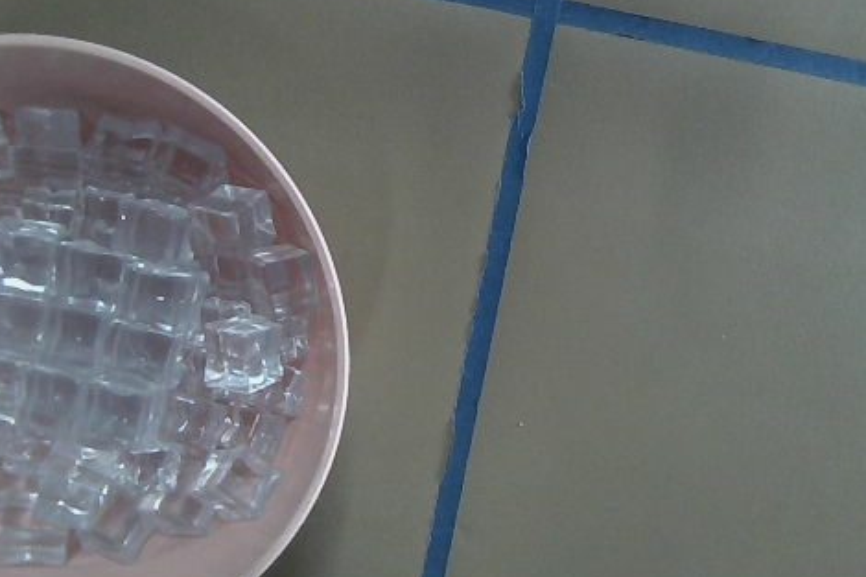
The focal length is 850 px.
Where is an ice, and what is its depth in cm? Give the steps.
Pixel: (240, 343)
Edges: (244, 317), (244, 391)
Apparent size = 391 - 317 = 74 px
True size ~ 2.8 cm
Depth = focal length * true size / apparent size = 850 * 2.8 / 74 = 32.2 cm
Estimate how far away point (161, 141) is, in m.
0.317
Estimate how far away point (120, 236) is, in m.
0.315
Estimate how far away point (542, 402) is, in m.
0.372
